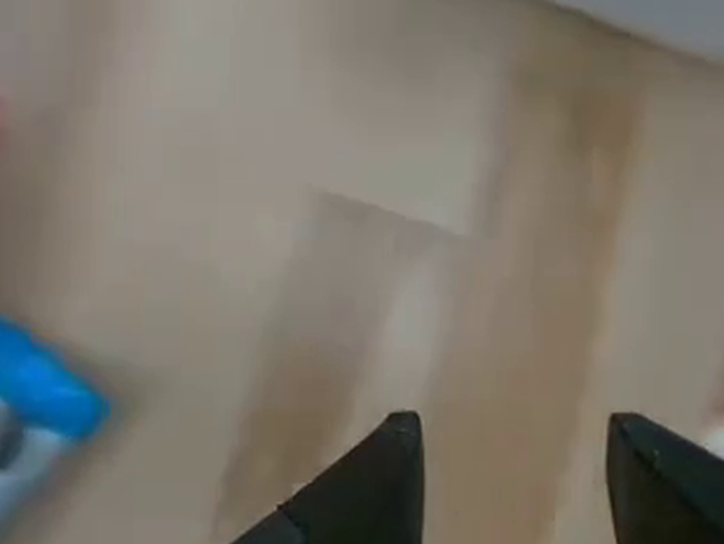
Estimate the distance from the camera to pixel (214,287). In m, please.
0.185
Estimate the distance from the camera to pixel (132,184). In m, please.
0.184
Estimate the distance from the camera to pixel (209,153). In m, please.
0.187
Estimate the distance from the camera to pixel (350,240). In m, please.
0.192
Estimate the distance from the camera to pixel (425,195). In m, please.
0.196
